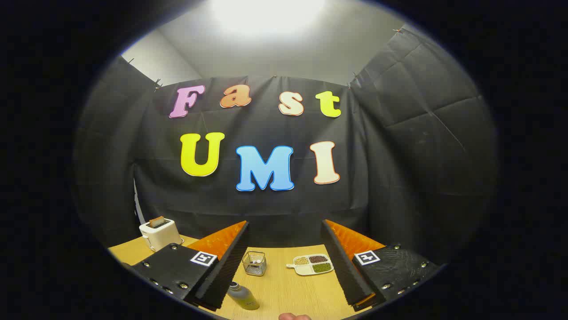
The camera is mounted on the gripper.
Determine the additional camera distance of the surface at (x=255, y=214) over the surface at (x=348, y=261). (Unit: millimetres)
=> Taking the surface at (x=348, y=261) as the reference, the surface at (x=255, y=214) is farther away by 712 mm.
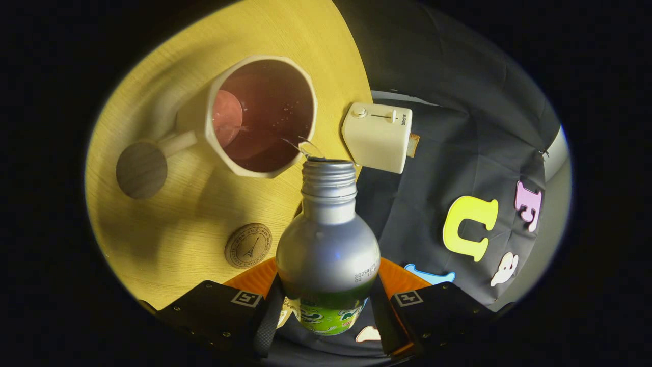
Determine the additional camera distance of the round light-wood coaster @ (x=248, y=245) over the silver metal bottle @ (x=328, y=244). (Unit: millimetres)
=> Taking the silver metal bottle @ (x=328, y=244) as the reference, the round light-wood coaster @ (x=248, y=245) is farther away by 158 mm.
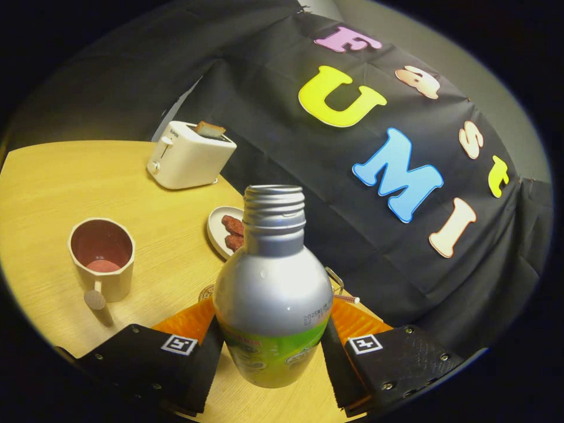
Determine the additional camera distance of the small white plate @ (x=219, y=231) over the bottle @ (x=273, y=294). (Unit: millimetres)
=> Taking the bottle @ (x=273, y=294) as the reference, the small white plate @ (x=219, y=231) is farther away by 375 mm.
